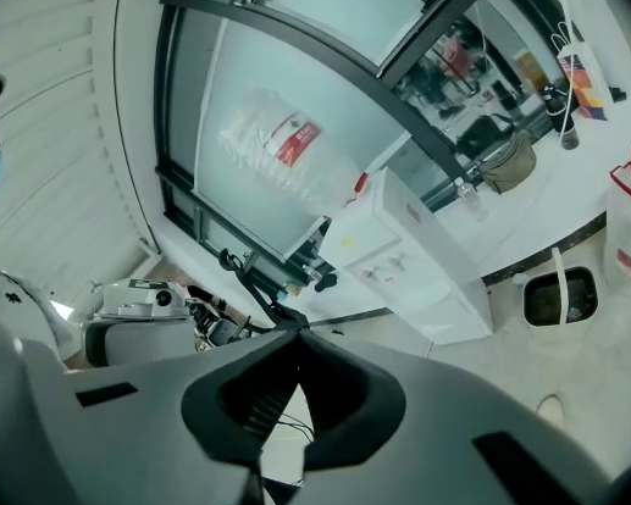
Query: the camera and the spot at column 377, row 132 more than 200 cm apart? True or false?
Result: False.
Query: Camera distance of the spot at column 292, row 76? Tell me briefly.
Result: In camera coordinates, the spot at column 292, row 76 has a depth of 70.7 cm.
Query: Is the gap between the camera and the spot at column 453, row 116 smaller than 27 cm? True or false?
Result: False.
